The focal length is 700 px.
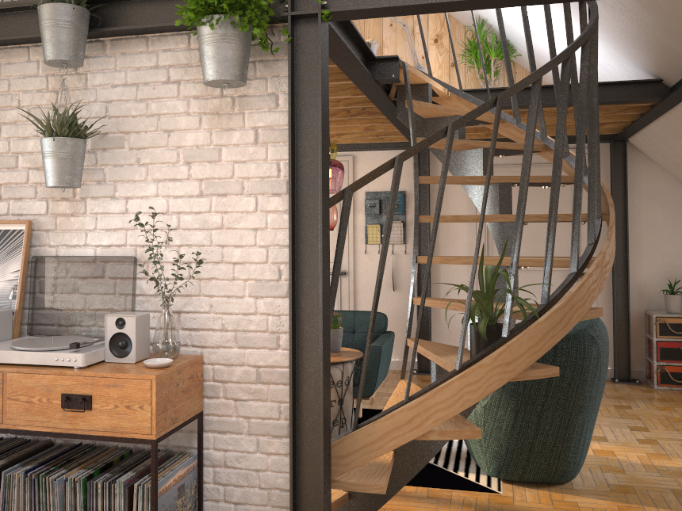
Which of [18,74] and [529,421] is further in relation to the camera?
[529,421]

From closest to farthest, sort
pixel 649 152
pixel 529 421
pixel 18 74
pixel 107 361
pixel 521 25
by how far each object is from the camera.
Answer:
pixel 107 361, pixel 18 74, pixel 529 421, pixel 521 25, pixel 649 152

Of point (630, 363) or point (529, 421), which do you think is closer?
point (529, 421)

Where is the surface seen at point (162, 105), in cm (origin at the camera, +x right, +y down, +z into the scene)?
(-78, -65, 300)

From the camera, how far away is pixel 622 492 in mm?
4111

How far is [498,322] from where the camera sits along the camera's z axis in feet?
11.8

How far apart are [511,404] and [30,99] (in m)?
3.01

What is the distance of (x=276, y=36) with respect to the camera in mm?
2876

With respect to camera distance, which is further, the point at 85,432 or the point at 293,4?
the point at 293,4

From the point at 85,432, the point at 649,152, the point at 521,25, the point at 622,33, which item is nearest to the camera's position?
the point at 85,432

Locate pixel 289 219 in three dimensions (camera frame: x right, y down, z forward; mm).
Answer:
(-208, -146, 2793)

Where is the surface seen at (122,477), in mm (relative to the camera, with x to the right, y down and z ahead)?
(-810, 820, 2629)

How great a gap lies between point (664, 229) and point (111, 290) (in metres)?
5.76

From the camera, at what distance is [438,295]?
7.49 m

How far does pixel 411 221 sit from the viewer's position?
7524mm

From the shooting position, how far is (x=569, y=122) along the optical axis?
19.4 ft

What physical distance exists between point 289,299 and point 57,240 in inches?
45.0

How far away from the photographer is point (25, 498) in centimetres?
269

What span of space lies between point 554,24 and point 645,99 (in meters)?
0.94

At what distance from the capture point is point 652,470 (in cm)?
447

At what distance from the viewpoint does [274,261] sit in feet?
9.55

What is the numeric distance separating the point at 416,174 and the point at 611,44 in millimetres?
1906

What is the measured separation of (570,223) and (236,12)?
535cm
